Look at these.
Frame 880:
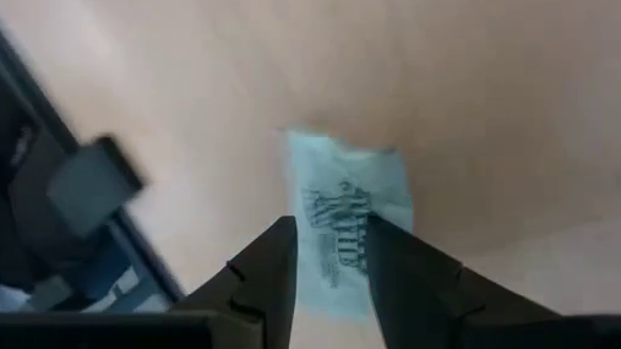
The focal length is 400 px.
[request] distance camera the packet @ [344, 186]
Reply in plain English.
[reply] 4.3 inches from the camera.
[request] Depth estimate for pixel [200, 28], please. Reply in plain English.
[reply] Somewhere near 4.4 inches.
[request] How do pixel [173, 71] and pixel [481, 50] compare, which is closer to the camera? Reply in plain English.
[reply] Pixel [481, 50] is closer.
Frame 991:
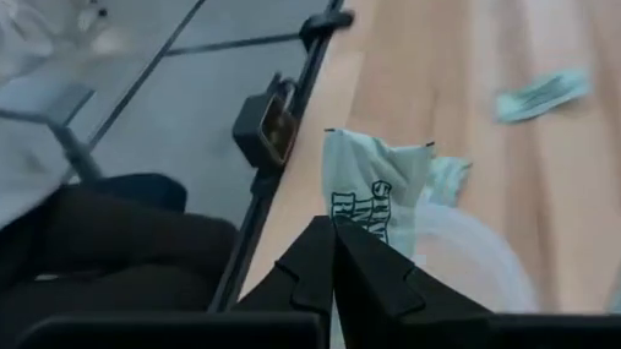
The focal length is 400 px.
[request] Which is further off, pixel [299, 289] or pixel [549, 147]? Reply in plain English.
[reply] Pixel [549, 147] is the more distant one.
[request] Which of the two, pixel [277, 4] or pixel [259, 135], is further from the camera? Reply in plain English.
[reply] Pixel [277, 4] is deeper.
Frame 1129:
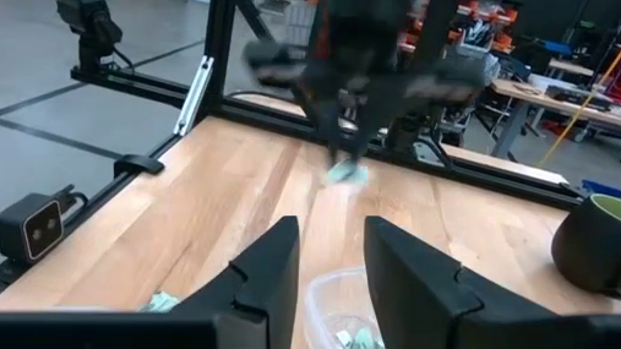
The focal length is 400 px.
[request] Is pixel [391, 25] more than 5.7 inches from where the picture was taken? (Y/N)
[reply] Y
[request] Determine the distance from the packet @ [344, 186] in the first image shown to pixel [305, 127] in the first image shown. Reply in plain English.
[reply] I'd say 0.8 inches.
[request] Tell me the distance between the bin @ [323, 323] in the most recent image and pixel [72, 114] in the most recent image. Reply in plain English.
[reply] Just about 101.9 inches.
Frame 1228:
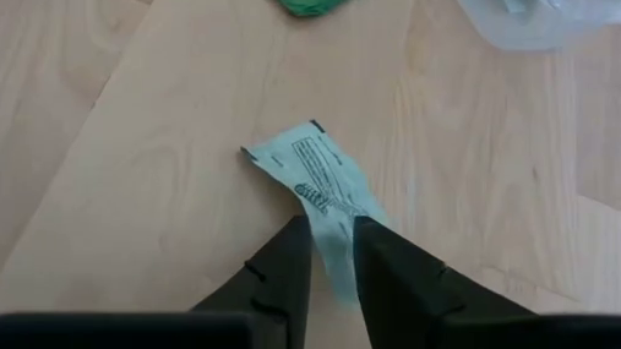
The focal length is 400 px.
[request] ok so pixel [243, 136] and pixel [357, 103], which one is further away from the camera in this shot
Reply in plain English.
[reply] My answer is pixel [357, 103].
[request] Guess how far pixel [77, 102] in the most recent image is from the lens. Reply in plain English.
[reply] 4.4 inches from the camera.
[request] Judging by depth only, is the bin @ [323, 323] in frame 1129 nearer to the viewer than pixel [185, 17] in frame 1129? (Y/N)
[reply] Y
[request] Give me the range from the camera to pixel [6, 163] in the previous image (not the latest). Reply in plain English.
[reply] It's 71.8 inches away.
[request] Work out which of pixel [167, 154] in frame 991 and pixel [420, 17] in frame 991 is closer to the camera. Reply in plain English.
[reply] Closer: pixel [420, 17] in frame 991
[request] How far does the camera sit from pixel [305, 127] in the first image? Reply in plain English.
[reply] About 4.3 inches.
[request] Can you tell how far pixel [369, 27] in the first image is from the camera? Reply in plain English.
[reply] Around 3.6 inches.
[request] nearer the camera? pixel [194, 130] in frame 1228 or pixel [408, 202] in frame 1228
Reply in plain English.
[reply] Pixel [194, 130] in frame 1228, it seems.
